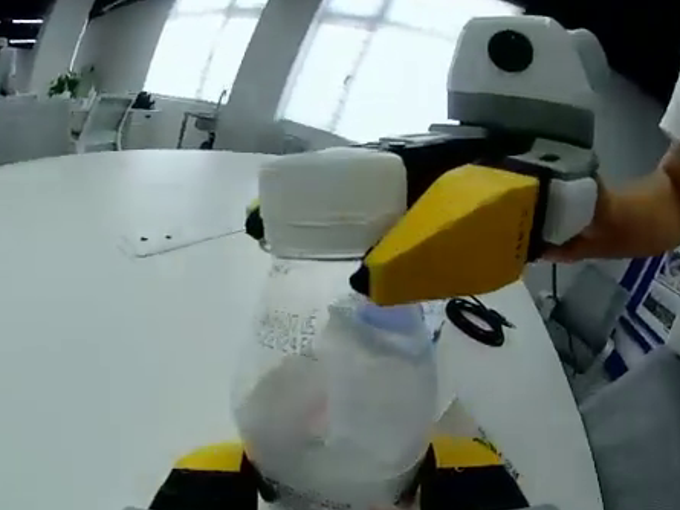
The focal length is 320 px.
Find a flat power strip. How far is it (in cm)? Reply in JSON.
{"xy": [181, 237], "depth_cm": 37.8}
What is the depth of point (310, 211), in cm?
6.4
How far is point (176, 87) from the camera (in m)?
2.884
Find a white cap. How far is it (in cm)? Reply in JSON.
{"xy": [330, 202], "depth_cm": 6.2}
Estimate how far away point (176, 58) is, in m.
2.744
